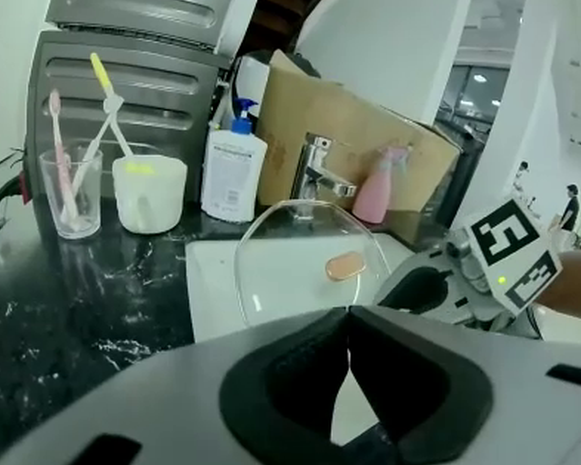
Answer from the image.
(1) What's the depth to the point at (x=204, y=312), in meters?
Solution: It's about 0.287 m away.
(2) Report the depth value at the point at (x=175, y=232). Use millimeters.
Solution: Somewhere near 328 mm.
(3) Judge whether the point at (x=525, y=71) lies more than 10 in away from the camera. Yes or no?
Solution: yes
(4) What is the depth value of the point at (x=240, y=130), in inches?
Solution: Depth: 13.0 in.
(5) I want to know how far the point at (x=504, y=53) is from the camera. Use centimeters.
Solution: Looks like 246.7 cm.
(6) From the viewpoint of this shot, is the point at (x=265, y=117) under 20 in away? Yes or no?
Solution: no
